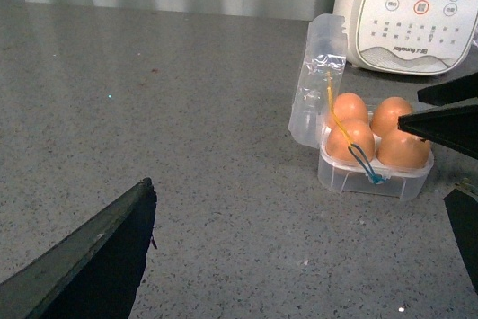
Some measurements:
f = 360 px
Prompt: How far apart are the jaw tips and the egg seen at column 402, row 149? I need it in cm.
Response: about 22.5 centimetres

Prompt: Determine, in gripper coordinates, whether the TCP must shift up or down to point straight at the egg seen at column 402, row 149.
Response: down

